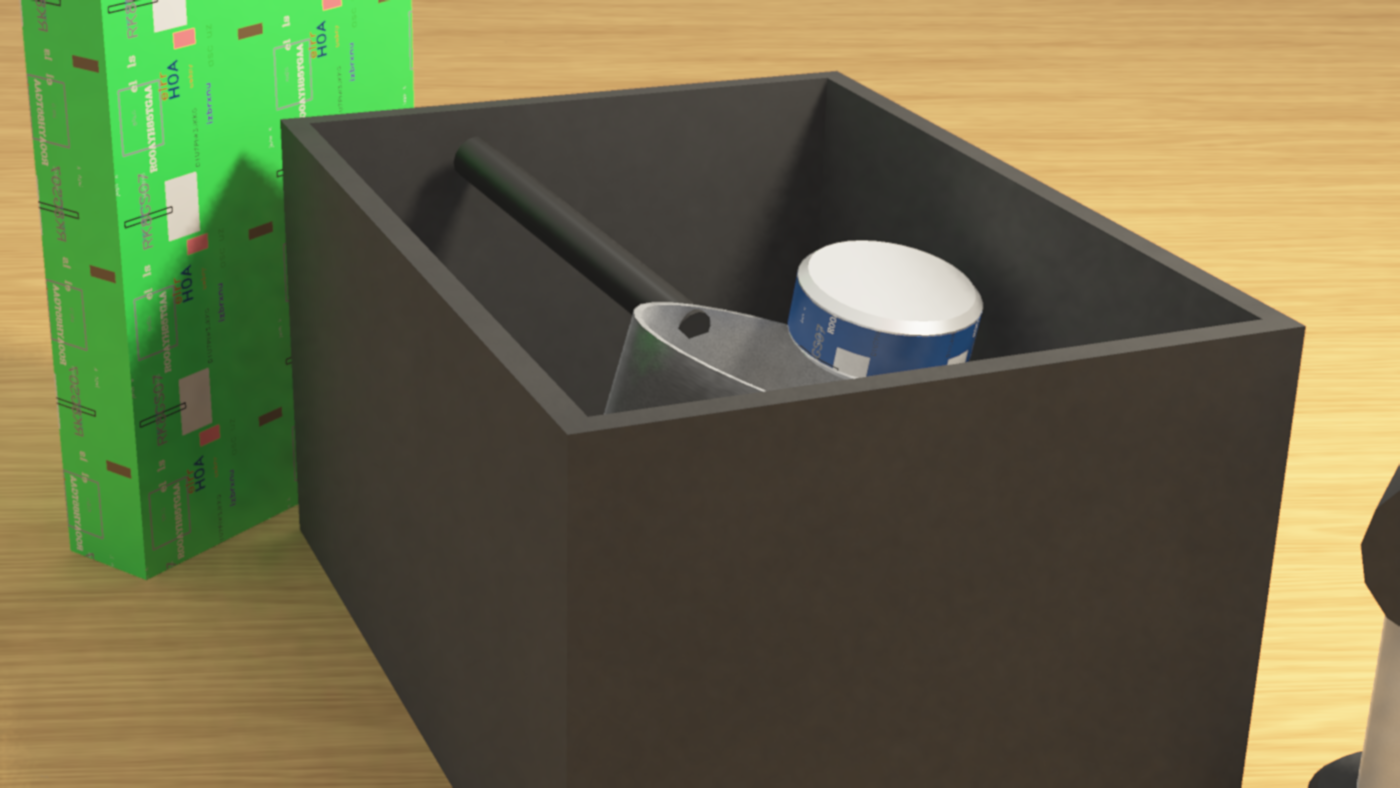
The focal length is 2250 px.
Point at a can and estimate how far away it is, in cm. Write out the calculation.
Location: (882, 310)
Opposite edges: (789, 318), (977, 292)
Apparent size = sqrt((977 - 789)^2 + (318 - 292)^2) = 190 px
Real size ≈ 8.6 cm
Depth = focal length * real size / apparent size = 2250 * 8.6 / 190 = 101.8 cm
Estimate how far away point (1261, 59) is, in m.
2.145
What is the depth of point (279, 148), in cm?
111.6
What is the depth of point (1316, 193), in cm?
175.3
